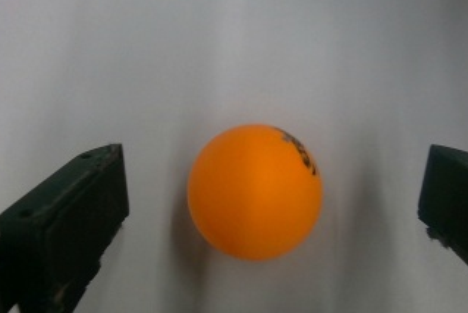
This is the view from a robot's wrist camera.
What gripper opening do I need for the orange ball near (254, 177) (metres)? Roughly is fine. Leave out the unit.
0.04
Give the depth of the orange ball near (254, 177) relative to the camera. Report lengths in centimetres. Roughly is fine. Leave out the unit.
8
